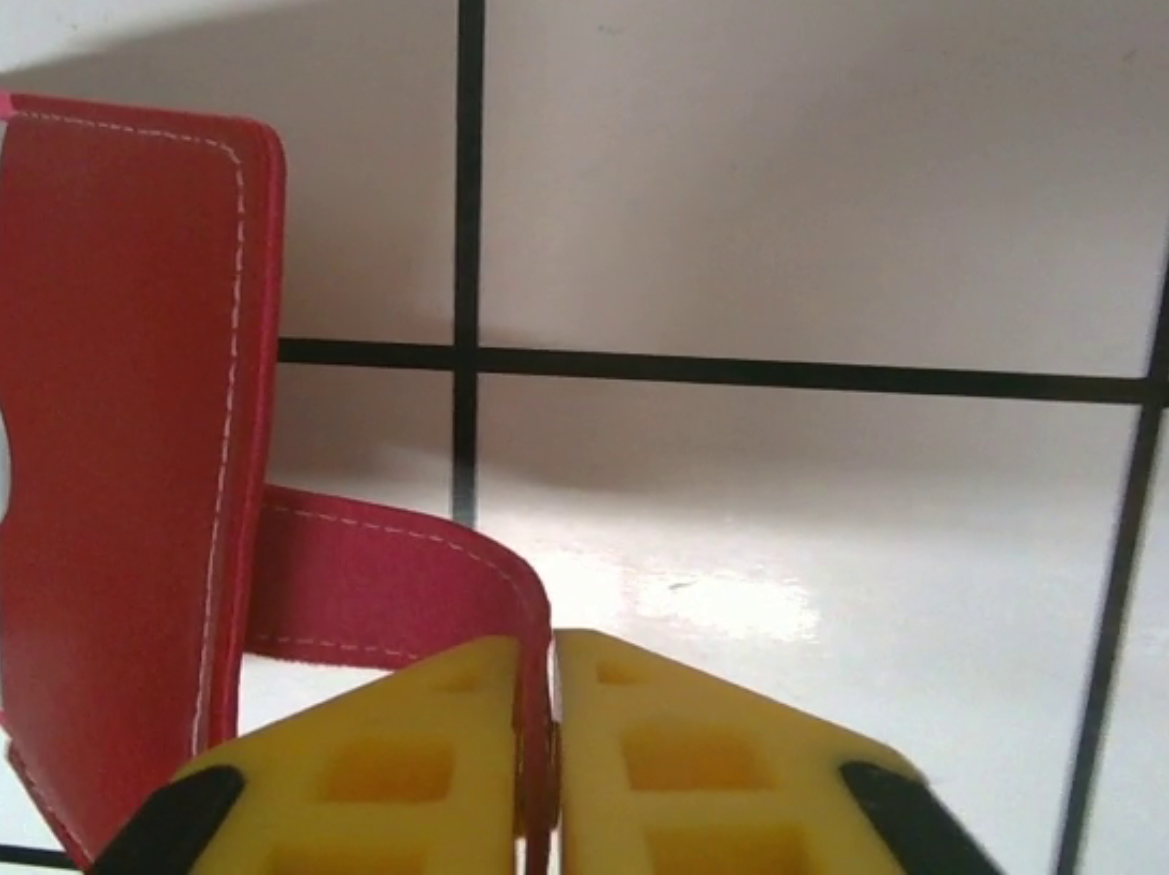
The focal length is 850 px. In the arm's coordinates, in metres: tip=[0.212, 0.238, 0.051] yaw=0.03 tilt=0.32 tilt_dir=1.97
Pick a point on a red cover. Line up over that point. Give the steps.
Red cover: pixel (149, 554)
Where the gripper would land: (566, 543)
Error right in the picture ~ -0.054 m
Error up in the picture ~ 0.008 m
Picture right, in the arm's axes = (cos(yaw), sin(yaw)) = (cos(0.03), sin(0.03)) = (1.000, 0.030)
Picture up, in the arm's axes = (-sin(yaw), cos(yaw)) = (-0.030, 1.000)
Move = error right * picture right + error up * picture up = -0.054 * (1.000, 0.030) + 0.008 * (-0.030, 1.000) = (-0.054, 0.006) m
Target = tip + move = (0.212, 0.238) + (-0.054, 0.006) = (0.158, 0.244) m
Length of the move = sqrt((-0.054)**2 + 0.006**2) = 0.054 m
Lined up to begin with (within 0.02 m)? 0.054 >= 0.02, so no
